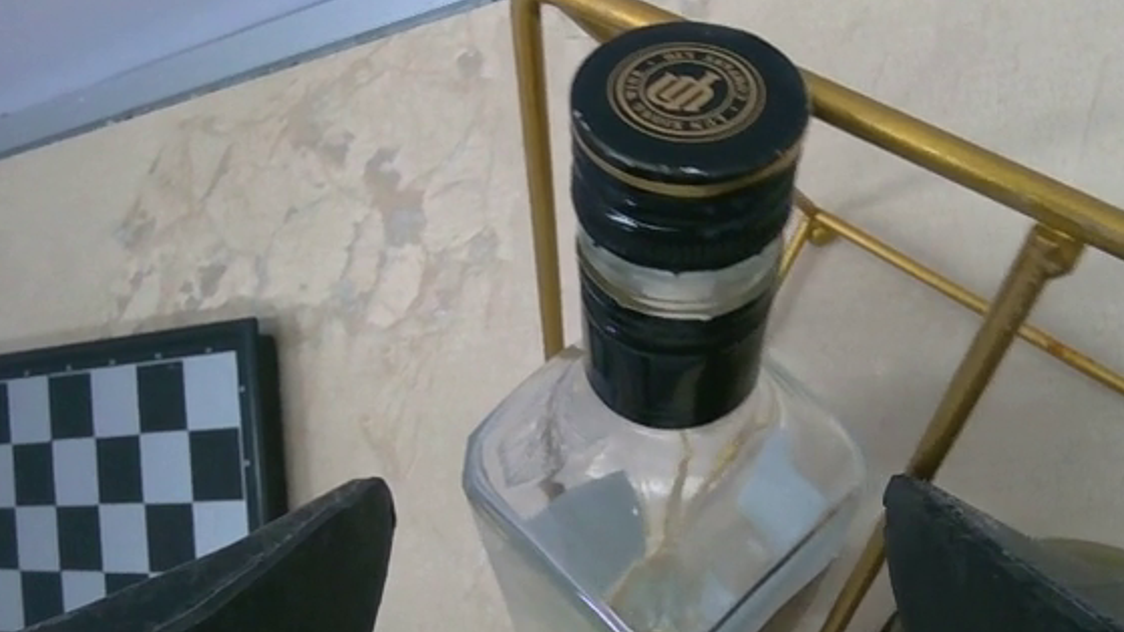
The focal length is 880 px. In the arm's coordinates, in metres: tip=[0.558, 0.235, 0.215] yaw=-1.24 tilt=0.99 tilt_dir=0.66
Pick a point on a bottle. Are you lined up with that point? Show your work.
Bottle: pixel (664, 465)
Where the gripper would land if lowered straight down: (654, 543)
Error right in the picture ~ 0.006 m
Error up in the picture ~ 0.014 m
Picture right, in the arm's axes = (cos(yaw), sin(yaw)) = (cos(-1.24), sin(-1.24)) = (0.325, -0.946)
Picture up, in the arm's axes = (-sin(yaw), cos(yaw)) = (0.946, 0.325)
Move = error right * picture right + error up * picture up = 0.006 * (0.325, -0.946) + 0.014 * (0.946, 0.325) = (0.015, -0.001) m
Goal = tip + move = (0.558, 0.235) + (0.015, -0.001) = (0.573, 0.234) m
Length of the move = sqrt(0.015**2 + (-0.001)**2) = 0.015 m
Lined up (within 0.02 m)? 0.015 < 0.02, so yes
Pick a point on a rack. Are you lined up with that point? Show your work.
Rack: pixel (1084, 224)
Where the gripper would land if lowered straight down: (654, 543)
Error right in the picture ~ 0.070 m
Error up in the picture ~ 0.040 m
Picture right, in the arm's axes = (cos(yaw), sin(yaw)) = (cos(-1.24), sin(-1.24)) = (0.325, -0.946)
Picture up, in the arm's axes = (-sin(yaw), cos(yaw)) = (0.946, 0.325)
Move = error right * picture right + error up * picture up = 0.070 * (0.325, -0.946) + 0.040 * (0.946, 0.325) = (0.061, -0.053) m
Goal = tip + move = (0.558, 0.235) + (0.061, -0.053) = (0.619, 0.182) m
Length of the move = sqrt(0.061**2 + (-0.053)**2) = 0.081 m
Lined up (within 0.02 m)? 0.081 >= 0.02, so no
